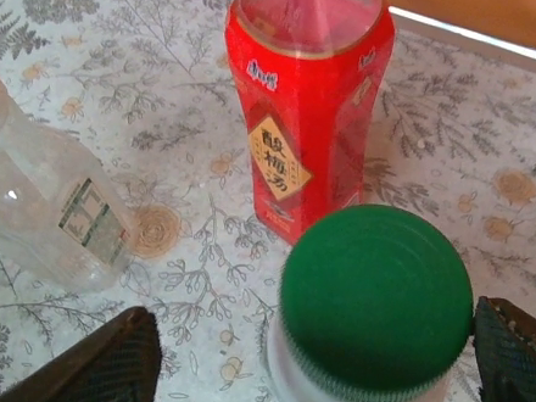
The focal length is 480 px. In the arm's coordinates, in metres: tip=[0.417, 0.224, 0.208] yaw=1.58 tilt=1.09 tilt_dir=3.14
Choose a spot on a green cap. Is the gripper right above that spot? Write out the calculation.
Green cap: at (378, 302)
Where the gripper would land: (317, 325)
Error right in the image ≈ 0.012 m
Error up in the image ≈ 0.004 m
Image right, in the arm's axes = (cos(yaw), sin(yaw)) = (cos(1.58), sin(1.58)) = (-0.009, 1.000)
Image up, in the arm's axes = (-sin(yaw), cos(yaw)) = (-1.000, -0.009)
Move = error right · image right + error up · image up = 0.012 · (-0.009, 1.000) + 0.004 · (-1.000, -0.009) = (-0.004, 0.012) m
New position = tip + move = (0.417, 0.224) + (-0.004, 0.012) = (0.413, 0.236) m
Length of the move = √((-0.004)² + 0.012²) = 0.013 m
Lined up (within 0.02 m)? 0.013 < 0.02, so yes
